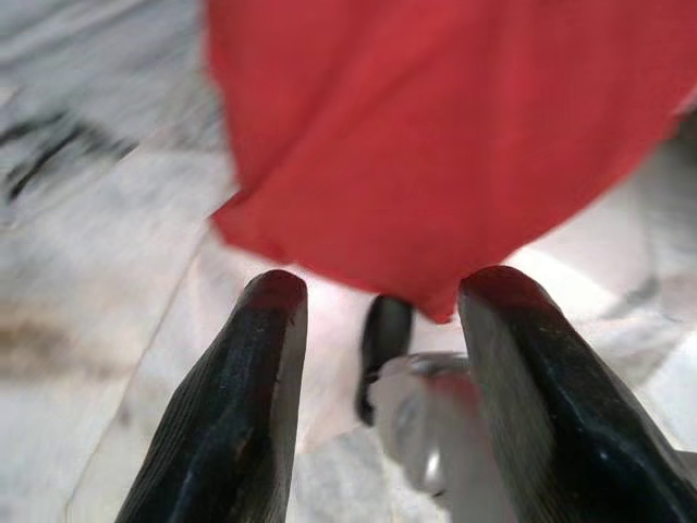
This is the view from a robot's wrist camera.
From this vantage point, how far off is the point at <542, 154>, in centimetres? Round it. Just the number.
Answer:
29
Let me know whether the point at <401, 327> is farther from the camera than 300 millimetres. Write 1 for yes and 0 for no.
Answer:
1
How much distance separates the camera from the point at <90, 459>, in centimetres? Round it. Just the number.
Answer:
64
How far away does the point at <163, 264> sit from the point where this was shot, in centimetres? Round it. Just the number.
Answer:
64
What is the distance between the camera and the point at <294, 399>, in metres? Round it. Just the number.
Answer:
0.08
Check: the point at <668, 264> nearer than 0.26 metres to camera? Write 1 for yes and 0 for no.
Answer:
0
